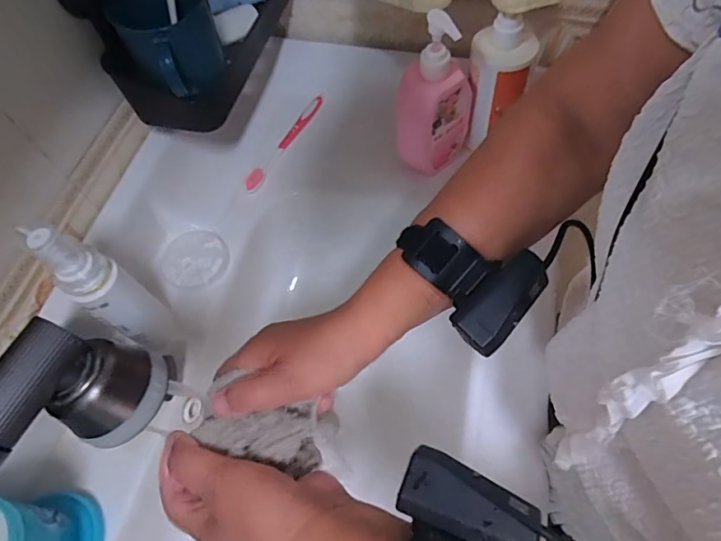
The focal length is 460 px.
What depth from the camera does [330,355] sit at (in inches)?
11.87

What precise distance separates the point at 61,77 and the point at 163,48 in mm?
103

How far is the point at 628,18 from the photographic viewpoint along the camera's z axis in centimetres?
23.6

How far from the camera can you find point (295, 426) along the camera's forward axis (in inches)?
11.78

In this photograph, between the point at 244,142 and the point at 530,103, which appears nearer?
the point at 530,103

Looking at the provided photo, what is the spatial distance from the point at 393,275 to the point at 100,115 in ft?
1.196

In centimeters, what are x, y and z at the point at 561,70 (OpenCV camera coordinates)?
(12.4, -12.3, 28.3)

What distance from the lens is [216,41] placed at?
1.469ft

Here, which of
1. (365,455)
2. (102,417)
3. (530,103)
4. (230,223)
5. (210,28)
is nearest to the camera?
(102,417)

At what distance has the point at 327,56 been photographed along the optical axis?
2.098 feet

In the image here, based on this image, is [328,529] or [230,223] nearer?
[328,529]

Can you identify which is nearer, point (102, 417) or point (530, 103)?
point (102, 417)

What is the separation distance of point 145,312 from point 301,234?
0.208 meters

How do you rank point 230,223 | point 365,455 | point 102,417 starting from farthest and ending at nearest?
point 230,223, point 365,455, point 102,417

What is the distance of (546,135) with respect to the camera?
0.289 m

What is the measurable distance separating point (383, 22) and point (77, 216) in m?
0.425

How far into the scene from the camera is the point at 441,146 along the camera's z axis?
1.763ft

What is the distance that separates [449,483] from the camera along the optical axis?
229 mm

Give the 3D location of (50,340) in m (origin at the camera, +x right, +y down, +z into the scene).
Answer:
(-0.142, 0.032, 0.219)

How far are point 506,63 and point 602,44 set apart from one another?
22.9 centimetres

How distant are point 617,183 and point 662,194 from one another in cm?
7.3

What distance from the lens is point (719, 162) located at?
0.150 m

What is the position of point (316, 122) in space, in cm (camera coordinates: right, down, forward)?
(-5.8, -19.8, 63.1)
